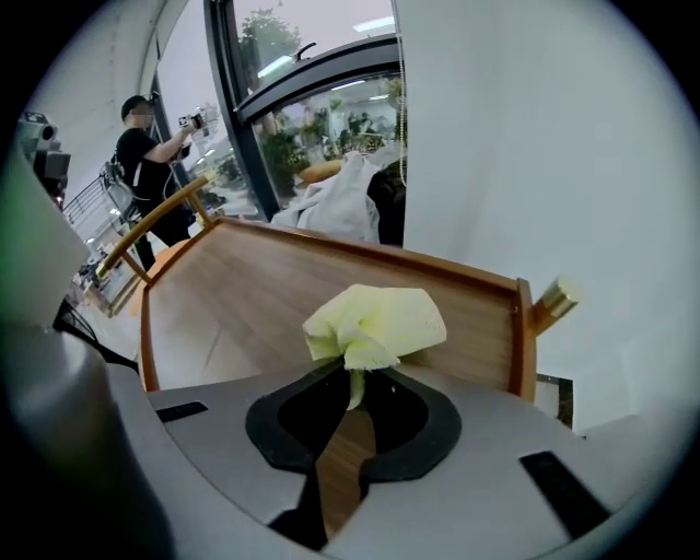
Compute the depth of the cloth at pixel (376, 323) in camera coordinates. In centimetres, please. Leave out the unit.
10.2

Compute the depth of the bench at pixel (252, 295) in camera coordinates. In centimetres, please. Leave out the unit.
17.3

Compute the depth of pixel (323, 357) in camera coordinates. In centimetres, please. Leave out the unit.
10.3

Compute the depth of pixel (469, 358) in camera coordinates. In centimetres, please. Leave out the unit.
9.2

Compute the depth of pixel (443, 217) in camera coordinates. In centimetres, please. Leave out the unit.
28.3

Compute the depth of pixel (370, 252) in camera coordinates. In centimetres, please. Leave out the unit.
16.5

